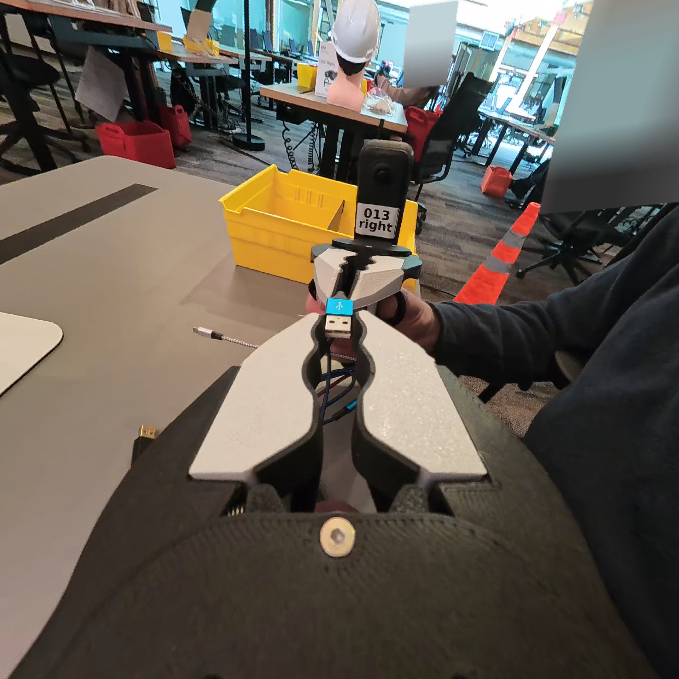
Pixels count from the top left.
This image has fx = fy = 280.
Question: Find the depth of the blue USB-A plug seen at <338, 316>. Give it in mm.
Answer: 137

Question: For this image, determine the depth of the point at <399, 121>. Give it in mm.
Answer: 1487

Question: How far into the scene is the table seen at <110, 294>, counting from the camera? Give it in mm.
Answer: 366

